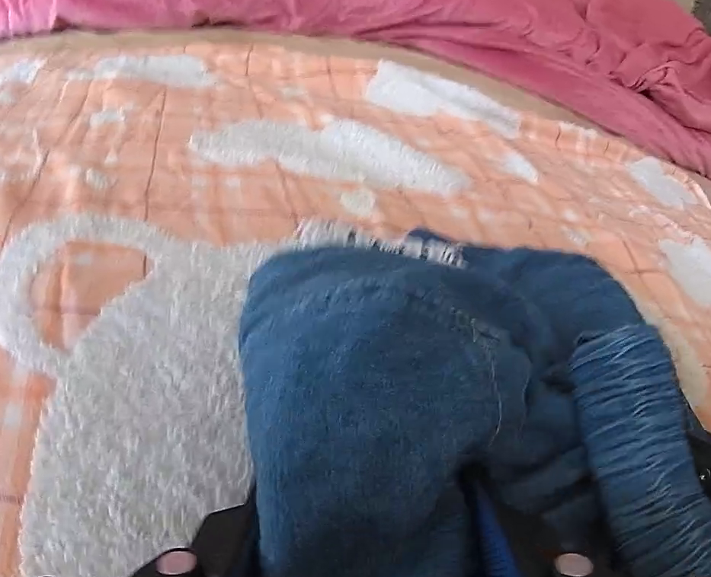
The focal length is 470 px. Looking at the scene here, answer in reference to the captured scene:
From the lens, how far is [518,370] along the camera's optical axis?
0.125m

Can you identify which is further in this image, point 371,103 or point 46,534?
point 371,103

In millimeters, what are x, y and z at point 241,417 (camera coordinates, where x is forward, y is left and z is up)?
(150, 39, -43)

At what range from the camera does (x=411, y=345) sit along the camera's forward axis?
0.120 m

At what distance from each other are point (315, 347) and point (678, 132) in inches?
30.33

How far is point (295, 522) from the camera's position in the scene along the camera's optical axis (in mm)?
84

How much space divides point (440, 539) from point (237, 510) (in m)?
0.045

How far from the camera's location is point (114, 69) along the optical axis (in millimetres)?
363

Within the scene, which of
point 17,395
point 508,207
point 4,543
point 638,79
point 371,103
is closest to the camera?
point 4,543

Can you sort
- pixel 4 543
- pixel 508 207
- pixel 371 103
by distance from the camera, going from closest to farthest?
1. pixel 4 543
2. pixel 508 207
3. pixel 371 103

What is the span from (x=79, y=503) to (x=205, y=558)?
0.069 m

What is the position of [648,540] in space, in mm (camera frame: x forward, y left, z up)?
(92, -77, -63)

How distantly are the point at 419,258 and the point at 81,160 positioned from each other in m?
0.218

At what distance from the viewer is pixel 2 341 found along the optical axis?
0.145 m

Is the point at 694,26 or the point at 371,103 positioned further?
the point at 694,26

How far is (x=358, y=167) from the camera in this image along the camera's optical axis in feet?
0.954

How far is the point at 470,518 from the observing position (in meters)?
0.094

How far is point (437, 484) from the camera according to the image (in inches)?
3.76

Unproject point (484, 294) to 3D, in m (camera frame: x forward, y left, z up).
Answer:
(0.149, -0.042, -0.002)

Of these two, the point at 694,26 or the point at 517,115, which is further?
the point at 694,26

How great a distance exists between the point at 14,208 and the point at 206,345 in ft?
0.484

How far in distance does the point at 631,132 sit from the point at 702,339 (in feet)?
1.599

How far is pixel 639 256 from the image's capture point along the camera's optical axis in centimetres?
29.9
